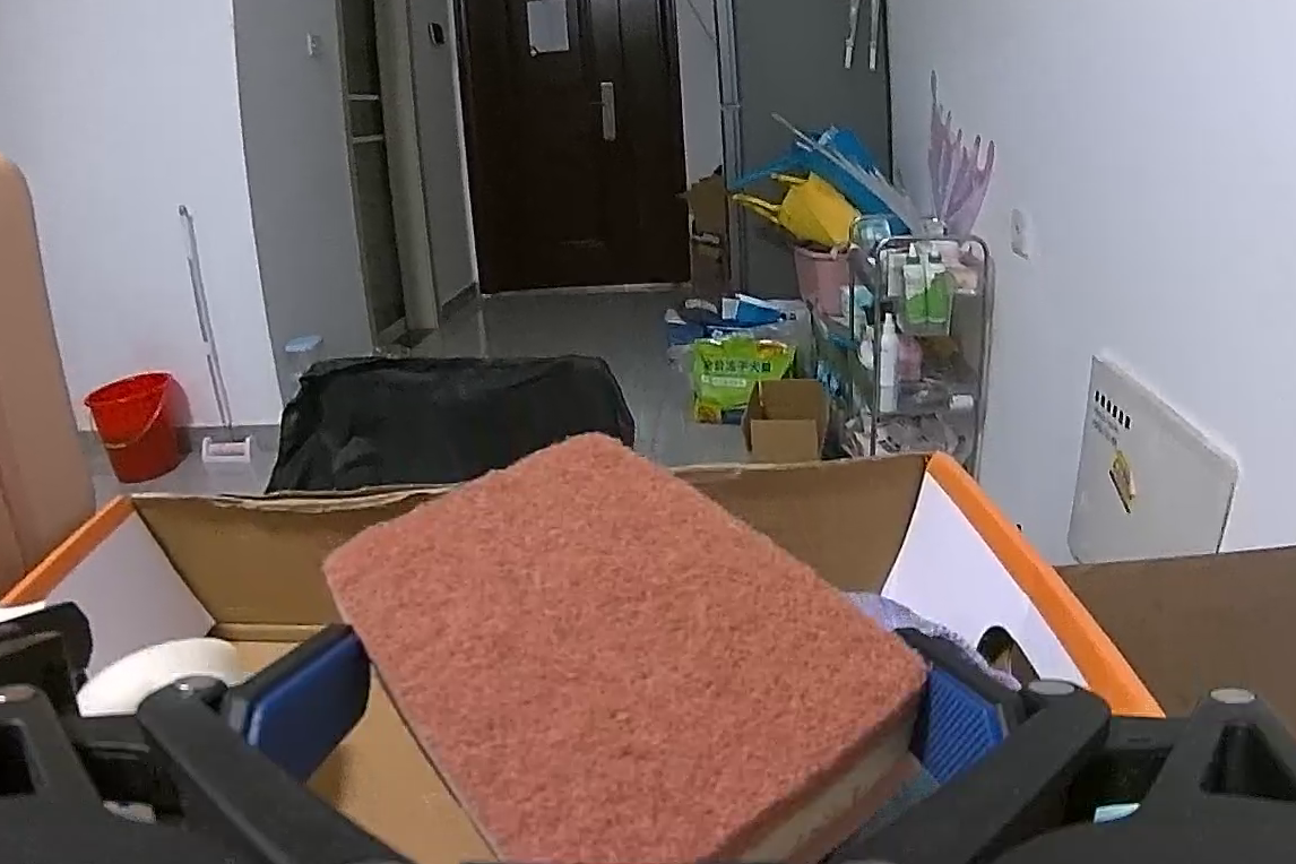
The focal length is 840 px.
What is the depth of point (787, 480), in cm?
30.1
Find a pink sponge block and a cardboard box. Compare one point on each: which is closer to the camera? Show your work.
Pink sponge block: pixel (625, 681), depth ≈ 11.5 cm
Cardboard box: pixel (789, 411), depth ≈ 206.3 cm
Compare the depths: 11.5 < 206.3
Answer: pink sponge block
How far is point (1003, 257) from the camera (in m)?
1.574
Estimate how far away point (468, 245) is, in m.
4.602
